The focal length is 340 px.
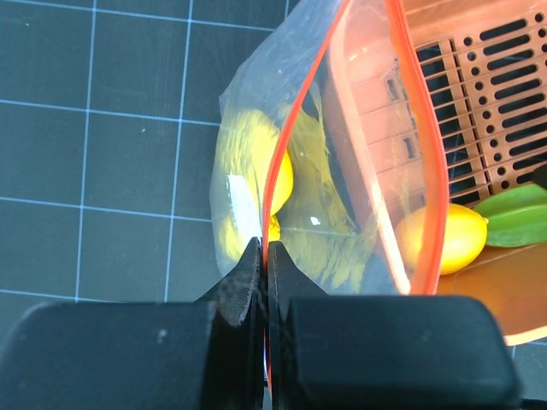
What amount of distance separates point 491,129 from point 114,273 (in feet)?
1.48

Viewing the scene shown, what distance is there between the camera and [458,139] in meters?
0.36

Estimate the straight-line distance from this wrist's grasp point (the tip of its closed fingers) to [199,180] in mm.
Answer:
246

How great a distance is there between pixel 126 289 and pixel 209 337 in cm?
40.1

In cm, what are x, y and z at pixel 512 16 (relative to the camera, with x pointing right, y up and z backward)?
(24.8, 19.8, -34.6)

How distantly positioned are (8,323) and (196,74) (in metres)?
0.36

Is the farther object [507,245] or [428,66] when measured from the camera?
[428,66]

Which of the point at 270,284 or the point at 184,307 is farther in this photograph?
the point at 270,284

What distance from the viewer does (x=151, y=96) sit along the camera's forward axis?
1.203ft

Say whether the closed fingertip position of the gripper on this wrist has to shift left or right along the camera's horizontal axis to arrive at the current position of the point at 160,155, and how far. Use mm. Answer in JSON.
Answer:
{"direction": "left", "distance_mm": 124}

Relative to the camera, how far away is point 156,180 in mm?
376

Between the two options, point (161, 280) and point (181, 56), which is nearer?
point (181, 56)

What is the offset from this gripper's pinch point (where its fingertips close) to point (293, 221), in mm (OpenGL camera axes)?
(17, 8, -88)

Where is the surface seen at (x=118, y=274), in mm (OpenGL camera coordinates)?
(-180, -78, -386)

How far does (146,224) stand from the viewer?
1.249ft

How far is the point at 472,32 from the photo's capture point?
0.35 metres

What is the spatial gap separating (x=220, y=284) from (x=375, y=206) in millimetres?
91

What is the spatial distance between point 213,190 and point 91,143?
14.6 cm

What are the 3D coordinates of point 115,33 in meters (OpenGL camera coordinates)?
(-0.172, 0.188, -0.360)

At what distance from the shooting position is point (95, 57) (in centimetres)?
36.2

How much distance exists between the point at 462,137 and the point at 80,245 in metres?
0.44

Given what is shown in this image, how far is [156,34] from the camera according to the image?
36.0 centimetres

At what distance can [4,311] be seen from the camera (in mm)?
388

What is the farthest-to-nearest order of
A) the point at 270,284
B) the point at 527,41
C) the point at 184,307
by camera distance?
the point at 527,41 > the point at 270,284 > the point at 184,307

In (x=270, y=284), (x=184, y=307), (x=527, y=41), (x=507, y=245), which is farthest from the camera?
(x=527, y=41)

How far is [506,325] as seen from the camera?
9.58 inches

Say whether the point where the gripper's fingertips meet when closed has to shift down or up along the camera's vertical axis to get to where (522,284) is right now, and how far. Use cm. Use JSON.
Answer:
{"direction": "down", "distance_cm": 4.8}
